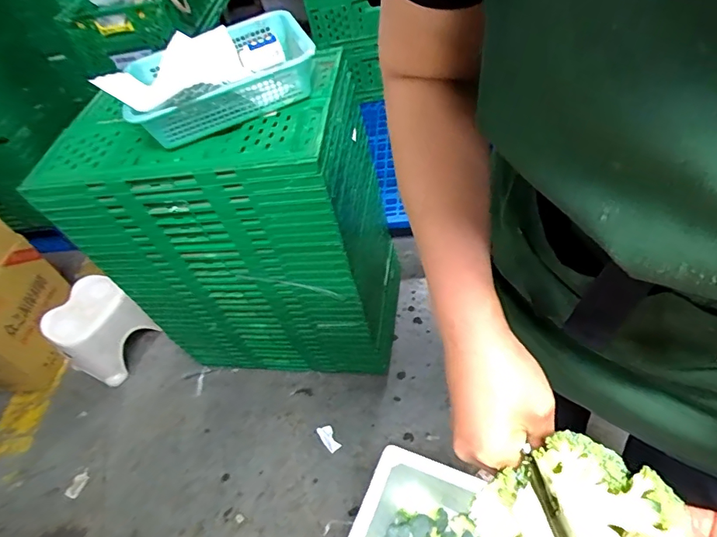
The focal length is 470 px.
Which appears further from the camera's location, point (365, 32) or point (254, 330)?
point (365, 32)

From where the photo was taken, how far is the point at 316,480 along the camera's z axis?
115.0 cm

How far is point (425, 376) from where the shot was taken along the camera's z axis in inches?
50.72

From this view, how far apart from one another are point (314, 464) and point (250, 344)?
355 mm

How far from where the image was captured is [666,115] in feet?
0.608

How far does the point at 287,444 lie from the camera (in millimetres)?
1213

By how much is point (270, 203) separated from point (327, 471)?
69.8cm

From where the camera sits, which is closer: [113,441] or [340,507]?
[340,507]

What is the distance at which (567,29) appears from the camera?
0.626 ft

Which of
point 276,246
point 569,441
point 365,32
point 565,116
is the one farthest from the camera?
point 365,32

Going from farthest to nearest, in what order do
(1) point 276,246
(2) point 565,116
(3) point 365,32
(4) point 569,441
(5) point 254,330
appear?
1. (3) point 365,32
2. (5) point 254,330
3. (1) point 276,246
4. (4) point 569,441
5. (2) point 565,116

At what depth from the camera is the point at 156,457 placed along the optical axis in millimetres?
1240

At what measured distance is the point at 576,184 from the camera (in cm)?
23.1

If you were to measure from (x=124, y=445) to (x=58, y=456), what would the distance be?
17.1 centimetres

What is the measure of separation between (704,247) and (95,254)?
1041 millimetres

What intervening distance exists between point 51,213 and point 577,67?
0.942 metres

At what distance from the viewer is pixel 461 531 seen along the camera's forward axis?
3.263ft

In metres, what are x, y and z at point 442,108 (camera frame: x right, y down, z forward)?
(0.063, -0.121, 0.352)

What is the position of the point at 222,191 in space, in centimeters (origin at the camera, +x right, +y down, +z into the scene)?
(-24.5, -13.9, 84.8)

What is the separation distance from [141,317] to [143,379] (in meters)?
0.187

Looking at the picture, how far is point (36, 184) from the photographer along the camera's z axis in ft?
2.762

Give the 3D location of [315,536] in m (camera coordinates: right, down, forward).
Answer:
(-0.098, 0.614, 1.069)

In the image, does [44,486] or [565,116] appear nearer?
[565,116]
